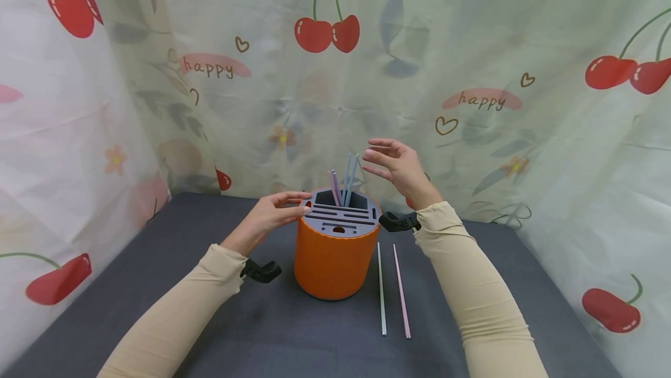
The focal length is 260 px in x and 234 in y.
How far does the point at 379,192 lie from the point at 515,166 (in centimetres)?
36.0

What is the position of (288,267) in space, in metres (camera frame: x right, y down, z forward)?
(-0.104, 0.196, 0.588)

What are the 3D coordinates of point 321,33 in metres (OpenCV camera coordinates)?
(-0.028, -0.348, 0.528)

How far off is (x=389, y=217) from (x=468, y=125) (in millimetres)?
367

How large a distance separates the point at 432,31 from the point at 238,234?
54.6 cm

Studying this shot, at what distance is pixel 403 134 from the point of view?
63.4 centimetres

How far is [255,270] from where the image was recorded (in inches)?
15.80

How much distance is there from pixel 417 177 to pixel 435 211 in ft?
0.217

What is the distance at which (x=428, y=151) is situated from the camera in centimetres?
65.2

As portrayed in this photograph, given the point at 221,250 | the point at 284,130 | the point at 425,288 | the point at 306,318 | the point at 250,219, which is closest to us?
the point at 221,250

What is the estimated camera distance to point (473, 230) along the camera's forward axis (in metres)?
0.786

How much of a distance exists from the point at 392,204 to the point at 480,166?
9.97 inches

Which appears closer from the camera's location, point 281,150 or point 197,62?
point 197,62

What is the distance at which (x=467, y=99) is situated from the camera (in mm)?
577

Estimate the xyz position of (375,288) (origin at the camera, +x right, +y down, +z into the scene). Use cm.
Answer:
(8.9, 23.8, 56.2)

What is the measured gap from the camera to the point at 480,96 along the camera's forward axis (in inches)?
22.45

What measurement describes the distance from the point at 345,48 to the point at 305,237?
0.423m

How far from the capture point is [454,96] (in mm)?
573

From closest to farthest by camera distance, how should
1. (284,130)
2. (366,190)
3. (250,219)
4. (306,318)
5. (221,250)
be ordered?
(221,250)
(250,219)
(306,318)
(284,130)
(366,190)

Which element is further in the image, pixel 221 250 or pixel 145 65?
pixel 145 65

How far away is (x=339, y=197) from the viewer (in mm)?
461

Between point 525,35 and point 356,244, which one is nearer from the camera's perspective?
point 356,244

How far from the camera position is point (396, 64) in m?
0.553
